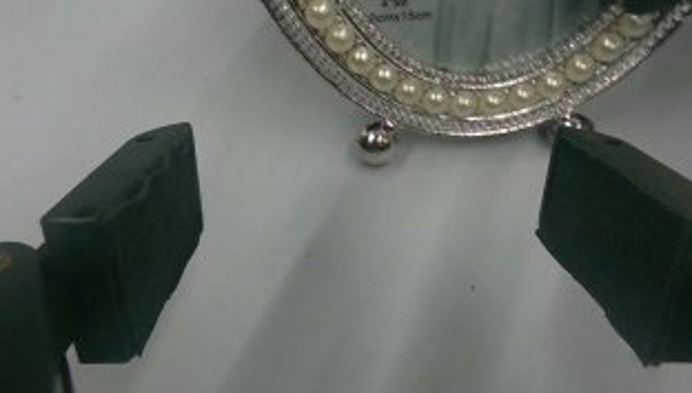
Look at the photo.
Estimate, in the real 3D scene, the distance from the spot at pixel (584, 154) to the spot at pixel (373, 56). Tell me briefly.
From the spot at pixel (584, 154) to the spot at pixel (373, 56) it is 6.0 cm.
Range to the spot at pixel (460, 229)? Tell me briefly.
From the lens, the spot at pixel (460, 229) is about 13.6 cm away.
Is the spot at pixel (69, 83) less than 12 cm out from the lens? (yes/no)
no
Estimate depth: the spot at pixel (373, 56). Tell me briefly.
The depth of the spot at pixel (373, 56) is 12.5 cm.
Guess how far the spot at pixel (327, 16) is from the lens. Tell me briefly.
Looking through the camera, the spot at pixel (327, 16) is about 11.8 cm away.
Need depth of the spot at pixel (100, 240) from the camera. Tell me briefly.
The spot at pixel (100, 240) is at a depth of 6.8 cm.
